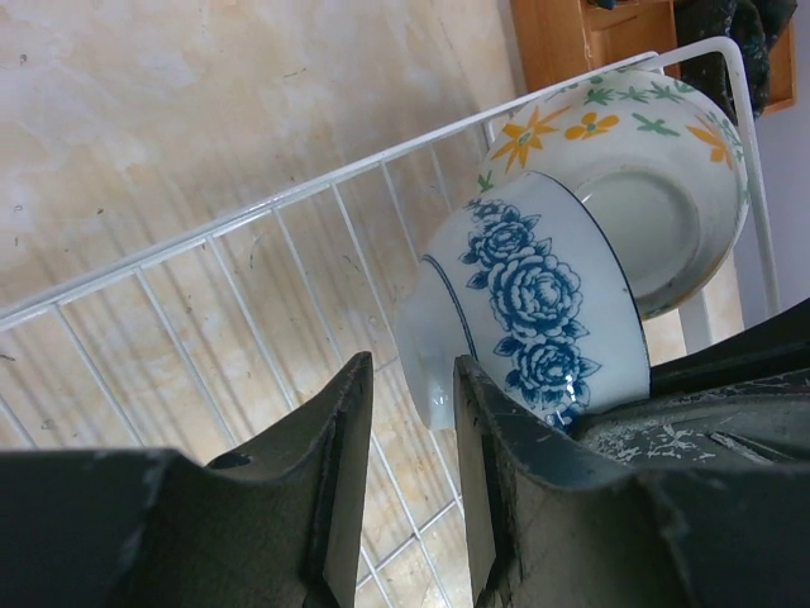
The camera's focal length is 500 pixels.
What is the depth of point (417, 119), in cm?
27.2
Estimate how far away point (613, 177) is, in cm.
16.8
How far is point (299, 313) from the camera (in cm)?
24.6
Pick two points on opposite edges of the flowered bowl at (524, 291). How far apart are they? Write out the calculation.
Real size ≈ 7.5 cm
Edge pixels: (399, 351), (621, 271)
Size in pixels = √((621 − 399)² + (351 − 271)²) = 236 px
